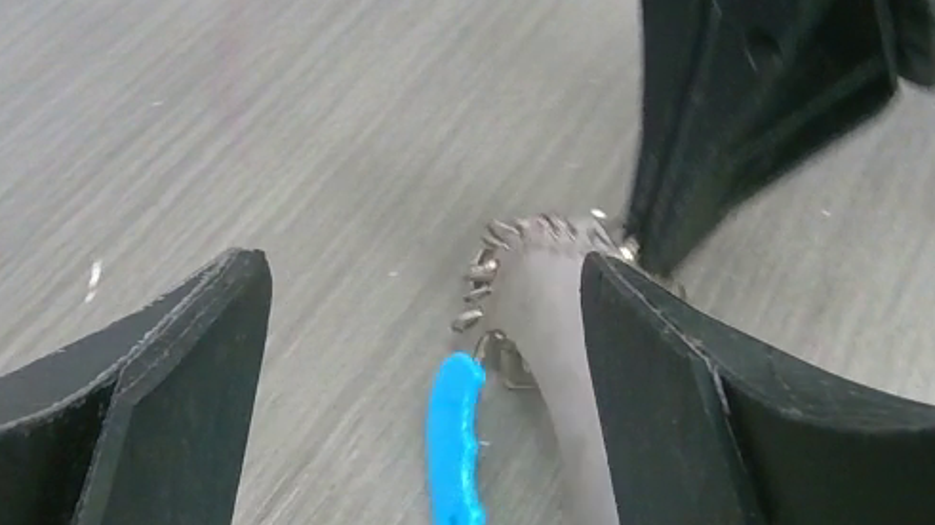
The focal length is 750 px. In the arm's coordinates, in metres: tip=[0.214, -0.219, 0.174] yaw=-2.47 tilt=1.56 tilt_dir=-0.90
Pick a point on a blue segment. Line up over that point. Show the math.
Blue segment: at (459, 518)
Going straight down, the gripper lands at: (499, 497)
Offset right in the image ≈ -0.013 m
Offset up in the image ≈ -0.009 m
Image right, in the arm's axes = (cos(yaw), sin(yaw)) = (cos(-2.47), sin(-2.47)) = (-0.783, -0.622)
Image up, in the arm's axes = (-sin(yaw), cos(yaw)) = (0.622, -0.783)
Move = offset right × image right + offset up × image up = -0.013 × (-0.783, -0.622) + (-0.009) × (0.622, -0.783) = (0.005, 0.015) m
Goal = tip + move = (0.214, -0.219) + (0.005, 0.015) = (0.219, -0.204) m
Length of the move = √(0.005² + 0.015²) = 0.016 m
Lined up already (within 0.02 m)? 0.016 < 0.02, so yes
